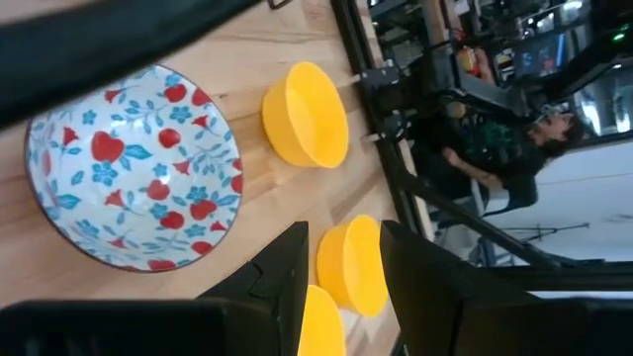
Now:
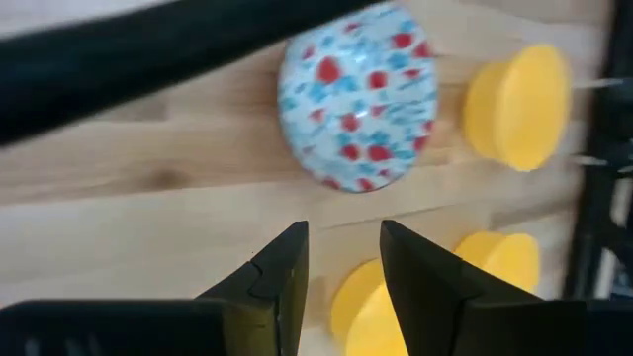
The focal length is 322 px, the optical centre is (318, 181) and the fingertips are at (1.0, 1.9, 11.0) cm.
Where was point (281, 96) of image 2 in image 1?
[46, 199]
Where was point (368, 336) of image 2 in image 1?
out of view
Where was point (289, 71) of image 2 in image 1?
[46, 165]
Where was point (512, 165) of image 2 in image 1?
[325, 166]
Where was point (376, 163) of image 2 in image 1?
[203, 220]
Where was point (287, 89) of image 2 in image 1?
[55, 186]
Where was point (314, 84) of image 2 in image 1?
[94, 167]
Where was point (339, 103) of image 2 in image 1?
[137, 175]
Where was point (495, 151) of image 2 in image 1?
[308, 159]
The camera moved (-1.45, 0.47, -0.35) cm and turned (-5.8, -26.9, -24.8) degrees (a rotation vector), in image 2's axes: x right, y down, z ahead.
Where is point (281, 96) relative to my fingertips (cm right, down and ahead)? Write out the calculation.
Same point in image 1: (46, 199)
Lens distortion: small, but the point shifts too little to triangulate reliably
Depth ~ 17.4 cm
Right of the camera = (x - centre x) * depth / focal length = (281 - 318) * 17.4 / 322 = -2.0 cm
Down from the camera = (y - centre y) * depth / focal length = (96 - 181) * 17.4 / 322 = -4.6 cm
Offset = (right, down, depth) - fingertips = (-2.0, -4.6, 17.4) - (1.0, 1.9, 11.0) = (-3.0, -6.5, 6.4) cm
Between the fingers? no
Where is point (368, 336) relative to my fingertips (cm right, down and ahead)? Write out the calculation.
Same point in image 1: out of view, so can't triangulate
Depth ~ 26.1 cm
Right of the camera = (x - centre x) * depth / focal length = (368 - 318) * 26.1 / 322 = 4.1 cm
Down from the camera = (y - centre y) * depth / focal length = (336 - 181) * 26.1 / 322 = 12.6 cm
Offset = (right, down, depth) - fingertips = (4.1, 12.6, 26.1) - (1.0, 1.9, 11.0) = (3.1, 10.7, 15.1) cm
Between the fingers? no
